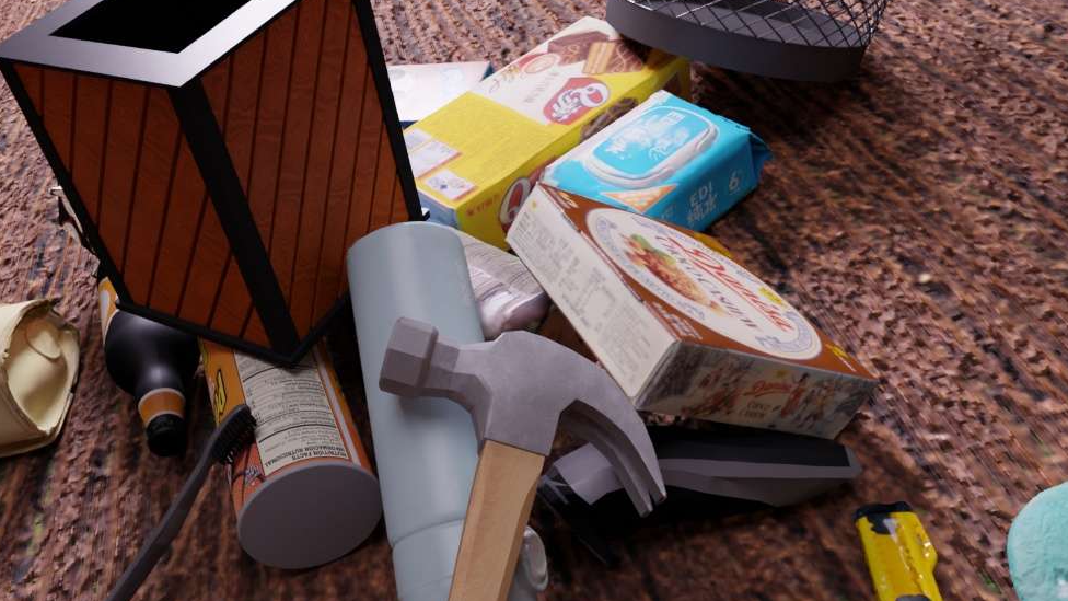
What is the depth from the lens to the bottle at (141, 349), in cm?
64.8
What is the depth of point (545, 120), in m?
0.70
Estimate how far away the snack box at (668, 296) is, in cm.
52.4
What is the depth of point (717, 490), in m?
0.46
